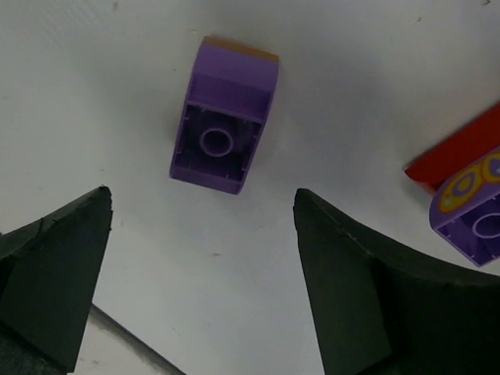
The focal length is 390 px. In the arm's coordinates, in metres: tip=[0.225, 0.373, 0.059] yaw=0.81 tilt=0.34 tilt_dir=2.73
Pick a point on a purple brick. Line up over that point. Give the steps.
Purple brick: pixel (224, 115)
Where the gripper would land: (206, 176)
Gap right in the picture ≈ 0.007 m
Gap up in the picture ≈ 0.027 m
Picture right, in the arm's axes = (cos(yaw), sin(yaw)) = (cos(0.81), sin(0.81)) = (0.689, 0.724)
Picture up, in the arm's axes = (-sin(yaw), cos(yaw)) = (-0.724, 0.689)
Move = gap right * picture right + gap up * picture up = 0.007 * (0.689, 0.724) + 0.027 * (-0.724, 0.689) = (-0.015, 0.024) m
Target = tip + move = (0.225, 0.373) + (-0.015, 0.024) = (0.210, 0.397) m
Length of the move = sqrt((-0.015)^2 + 0.024^2) = 0.028 m
Lined up to begin with (within 0.02 m)? 0.028 >= 0.02, so no
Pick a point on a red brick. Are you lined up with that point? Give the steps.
Red brick: pixel (468, 152)
Where the gripper would land: (206, 176)
Gap right in the picture ≈ 0.108 m
Gap up in the picture ≈ 0.009 m
Picture right, in the arm's axes = (cos(yaw), sin(yaw)) = (cos(0.81), sin(0.81)) = (0.689, 0.724)
Picture up, in the arm's axes = (-sin(yaw), cos(yaw)) = (-0.724, 0.689)
Move = gap right * picture right + gap up * picture up = 0.108 * (0.689, 0.724) + 0.009 * (-0.724, 0.689) = (0.068, 0.084) m
Target = tip + move = (0.225, 0.373) + (0.068, 0.084) = (0.293, 0.457) m
Length of the move = sqrt(0.068^2 + 0.084^2) = 0.108 m
Lined up (within 0.02 m)? 0.108 >= 0.02, so no
